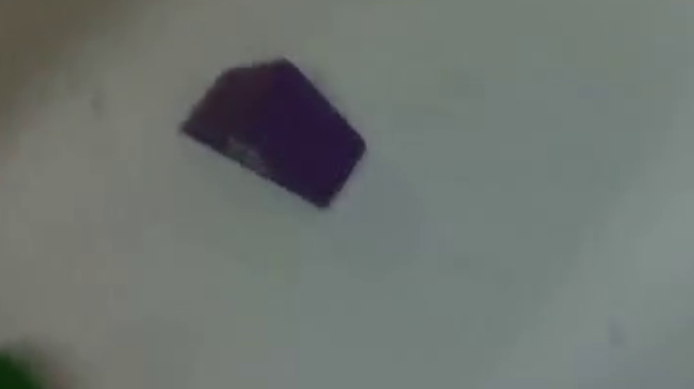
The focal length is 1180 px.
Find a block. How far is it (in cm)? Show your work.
Position in the image: (278, 134)
Edge pixels: (213, 84), (355, 164)
Span in the image = sqrt((355 - 213)^2 + (164 - 84)^2) = 163 px
Real span ≈ 5.6 cm
Distance = focal length * real span / span in the image = 1180 * 5.6 / 163 = 40.5 cm
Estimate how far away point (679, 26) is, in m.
0.434
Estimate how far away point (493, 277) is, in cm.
38.6
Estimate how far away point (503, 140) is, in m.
0.407
